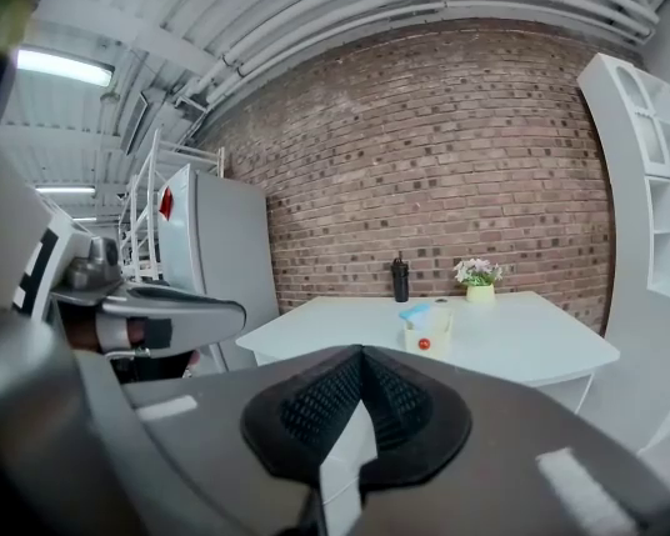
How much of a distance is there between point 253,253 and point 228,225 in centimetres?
22.8

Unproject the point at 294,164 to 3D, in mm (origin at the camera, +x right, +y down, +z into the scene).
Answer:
(-282, -674, 1138)

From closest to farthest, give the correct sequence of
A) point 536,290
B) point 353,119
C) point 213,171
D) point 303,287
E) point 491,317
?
point 491,317, point 536,290, point 353,119, point 303,287, point 213,171

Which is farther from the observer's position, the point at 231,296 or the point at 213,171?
the point at 213,171

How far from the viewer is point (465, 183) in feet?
2.340

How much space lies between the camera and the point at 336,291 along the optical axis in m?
1.141

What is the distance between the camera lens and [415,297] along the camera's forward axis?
89.0 cm

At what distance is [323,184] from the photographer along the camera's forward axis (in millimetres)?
1064

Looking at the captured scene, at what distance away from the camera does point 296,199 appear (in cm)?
116.8

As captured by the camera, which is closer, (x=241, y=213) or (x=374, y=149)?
(x=374, y=149)

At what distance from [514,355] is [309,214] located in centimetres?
115.8

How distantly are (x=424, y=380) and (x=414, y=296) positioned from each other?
37.50 inches

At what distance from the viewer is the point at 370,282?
1.030 m

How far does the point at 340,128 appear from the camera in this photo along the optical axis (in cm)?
95.1

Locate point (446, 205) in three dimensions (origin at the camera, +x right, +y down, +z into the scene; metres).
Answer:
(0.533, -0.300, 0.776)

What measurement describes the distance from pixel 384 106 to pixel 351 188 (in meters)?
0.510

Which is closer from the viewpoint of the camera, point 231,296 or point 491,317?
point 491,317

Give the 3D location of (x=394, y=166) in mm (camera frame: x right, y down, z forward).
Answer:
(296, -524, 859)

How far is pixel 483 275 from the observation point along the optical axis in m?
0.646

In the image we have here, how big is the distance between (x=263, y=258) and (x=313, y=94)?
3.794ft

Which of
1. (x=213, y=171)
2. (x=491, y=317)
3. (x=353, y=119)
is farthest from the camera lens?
(x=213, y=171)

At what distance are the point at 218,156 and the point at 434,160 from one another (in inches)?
66.45

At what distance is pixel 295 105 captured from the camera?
1.067m
